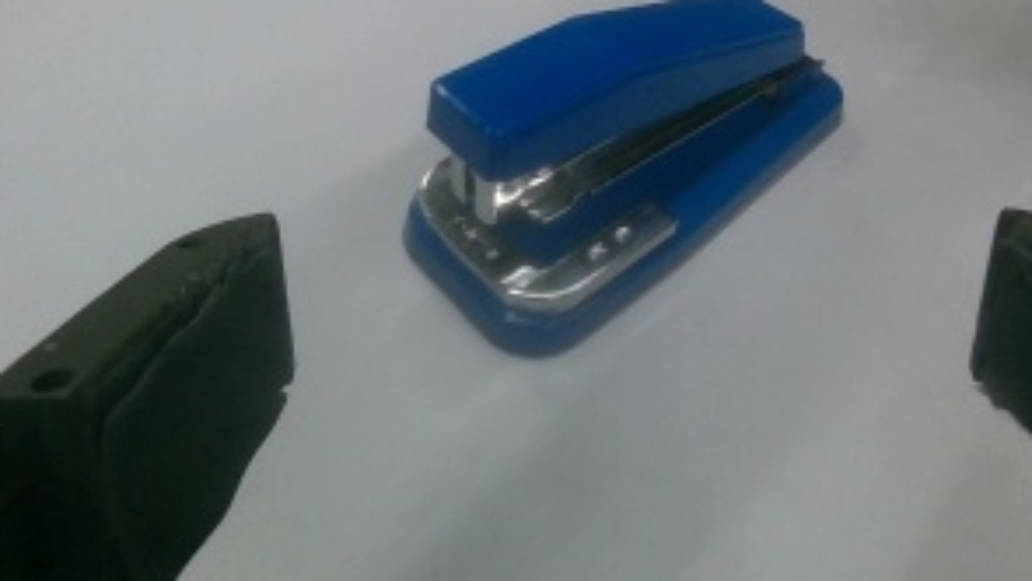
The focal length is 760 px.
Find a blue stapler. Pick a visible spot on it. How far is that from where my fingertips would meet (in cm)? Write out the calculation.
Where the fingertips would meet: pixel (618, 247), depth ≈ 11.4 cm
Blue stapler: pixel (620, 124), depth ≈ 16.8 cm
Forward = object depth - fingertip depth = 16.8 - 11.4 = 5.4 cm
Right of the fingertips ≈ 0.5 cm
Down from the fingertips ≈ -2.3 cm
Straight-line distance = sqrt(forward^2 + right^2 + down^2) = sqrt(5.4^2 + 0.5^2 + (-2.3)^2) = 5.9 cm
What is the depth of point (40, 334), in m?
0.173
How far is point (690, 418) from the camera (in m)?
0.166
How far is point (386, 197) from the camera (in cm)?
20.6
